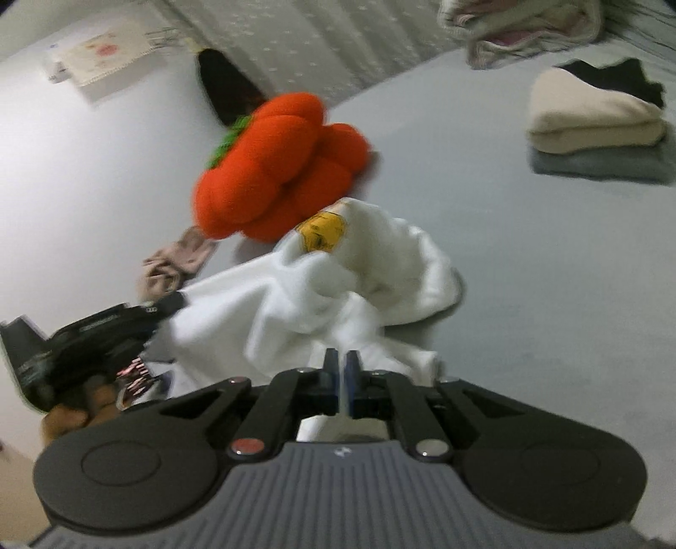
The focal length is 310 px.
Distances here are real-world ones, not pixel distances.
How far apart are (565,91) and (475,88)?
1.481 feet

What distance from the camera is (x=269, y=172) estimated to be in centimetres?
51.6

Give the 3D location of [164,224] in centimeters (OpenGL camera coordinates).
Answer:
(-118.3, 37.2, -184.9)

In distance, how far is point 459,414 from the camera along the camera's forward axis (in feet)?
0.22

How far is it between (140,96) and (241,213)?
2.20 meters

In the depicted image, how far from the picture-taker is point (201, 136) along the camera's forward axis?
2.13 meters

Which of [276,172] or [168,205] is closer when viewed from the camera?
[276,172]

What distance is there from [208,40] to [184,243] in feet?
7.41

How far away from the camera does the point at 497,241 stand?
1.037 feet

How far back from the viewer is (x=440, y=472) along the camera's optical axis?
0.05 meters

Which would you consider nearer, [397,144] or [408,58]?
[397,144]

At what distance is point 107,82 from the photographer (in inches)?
58.11

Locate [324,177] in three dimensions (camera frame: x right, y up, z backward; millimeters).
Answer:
(-34, 197, -580)

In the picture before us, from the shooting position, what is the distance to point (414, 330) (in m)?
0.31

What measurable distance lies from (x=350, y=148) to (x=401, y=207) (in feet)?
0.72

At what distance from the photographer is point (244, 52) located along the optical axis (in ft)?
6.58

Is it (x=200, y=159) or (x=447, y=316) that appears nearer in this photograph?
(x=447, y=316)

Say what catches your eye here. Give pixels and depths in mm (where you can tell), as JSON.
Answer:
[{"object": "grey bed", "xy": [549, 296], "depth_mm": 238}, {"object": "white garment", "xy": [321, 296]}]
